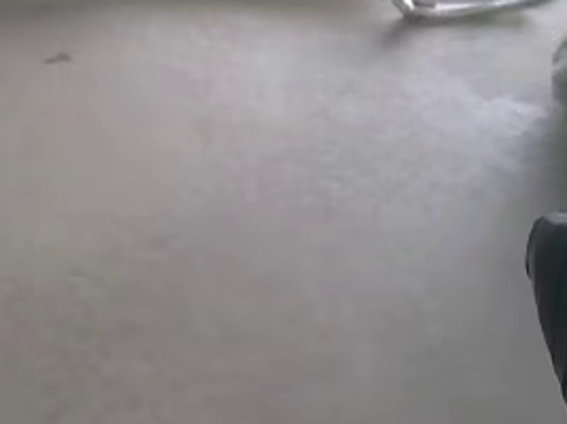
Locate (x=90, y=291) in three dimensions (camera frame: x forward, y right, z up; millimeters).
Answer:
(184, -43, -18)

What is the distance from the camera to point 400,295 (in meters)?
0.18

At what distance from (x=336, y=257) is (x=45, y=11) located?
0.480 feet

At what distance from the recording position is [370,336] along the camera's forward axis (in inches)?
6.99

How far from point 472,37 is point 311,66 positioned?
50mm

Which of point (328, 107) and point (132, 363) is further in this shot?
point (328, 107)

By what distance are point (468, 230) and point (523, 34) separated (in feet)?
0.28

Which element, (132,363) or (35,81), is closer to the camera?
(132,363)

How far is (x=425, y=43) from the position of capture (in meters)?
0.26

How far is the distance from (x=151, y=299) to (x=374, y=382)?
5.0 centimetres

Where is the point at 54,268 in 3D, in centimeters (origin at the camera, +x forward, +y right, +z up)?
(18.9, -5.3, -1.3)

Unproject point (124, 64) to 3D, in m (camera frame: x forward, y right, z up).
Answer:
(0.251, -0.049, 0.045)

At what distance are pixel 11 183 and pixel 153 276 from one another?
0.169ft

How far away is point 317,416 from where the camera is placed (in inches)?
6.40

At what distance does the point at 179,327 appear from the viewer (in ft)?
0.58

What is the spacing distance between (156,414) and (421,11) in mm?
160

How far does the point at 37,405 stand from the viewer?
0.16m

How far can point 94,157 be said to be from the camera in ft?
0.72

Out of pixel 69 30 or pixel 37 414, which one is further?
pixel 69 30

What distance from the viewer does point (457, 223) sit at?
201mm

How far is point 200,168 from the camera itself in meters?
0.22
